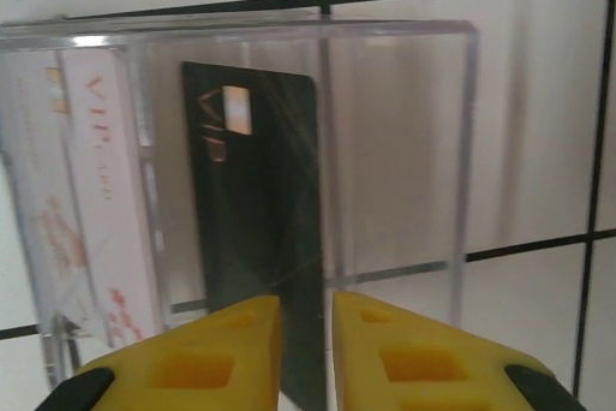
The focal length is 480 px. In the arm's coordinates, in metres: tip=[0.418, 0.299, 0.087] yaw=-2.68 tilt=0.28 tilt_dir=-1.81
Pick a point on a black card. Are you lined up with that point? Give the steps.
Black card: pixel (262, 185)
Going straight down, the gripper lands at: (297, 290)
Error right in the image: about -0.005 m
Error up in the image: about 0.021 m
Image right, in the arm's axes = (cos(yaw), sin(yaw)) = (cos(-2.68), sin(-2.68)) = (-0.895, -0.445)
Image up, in the arm's axes = (-sin(yaw), cos(yaw)) = (0.445, -0.895)
Move = error right * image right + error up * image up = -0.005 * (-0.895, -0.445) + 0.021 * (0.445, -0.895) = (0.014, -0.017) m
New position = tip + move = (0.418, 0.299) + (0.014, -0.017) = (0.432, 0.282) m
Distance to move = sqrt(0.014^2 + (-0.017)^2) = 0.022 m
Lined up (within 0.02 m)? 0.022 >= 0.02, so no
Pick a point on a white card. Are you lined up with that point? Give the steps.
White card: pixel (105, 197)
Going straight down, the gripper lands at: (297, 290)
Error right in the image: about -0.043 m
Error up in the image: about 0.016 m
Image right, in the arm's axes = (cos(yaw), sin(yaw)) = (cos(-2.68), sin(-2.68)) = (-0.895, -0.445)
Image up, in the arm's axes = (-sin(yaw), cos(yaw)) = (0.445, -0.895)
Move = error right * image right + error up * image up = -0.043 * (-0.895, -0.445) + 0.016 * (0.445, -0.895) = (0.046, 0.005) m
New position = tip + move = (0.418, 0.299) + (0.046, 0.005) = (0.464, 0.304) m
Distance to move = sqrt(0.046^2 + 0.005^2) = 0.046 m
Lined up (within 0.02 m)? 0.046 >= 0.02, so no
